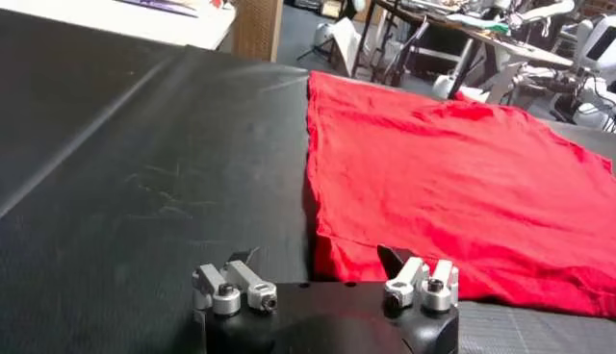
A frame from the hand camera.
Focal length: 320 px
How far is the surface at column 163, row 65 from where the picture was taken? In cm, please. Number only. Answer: 47.8
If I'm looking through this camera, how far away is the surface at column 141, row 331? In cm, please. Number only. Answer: 17.6
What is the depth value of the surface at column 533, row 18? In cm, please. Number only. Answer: 229.0
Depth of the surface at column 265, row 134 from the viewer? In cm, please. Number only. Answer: 38.0
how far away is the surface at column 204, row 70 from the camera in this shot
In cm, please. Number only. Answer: 49.5
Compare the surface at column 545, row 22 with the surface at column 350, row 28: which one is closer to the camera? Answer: surface at column 545, row 22
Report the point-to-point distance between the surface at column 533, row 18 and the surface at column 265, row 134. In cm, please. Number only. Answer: 278.8
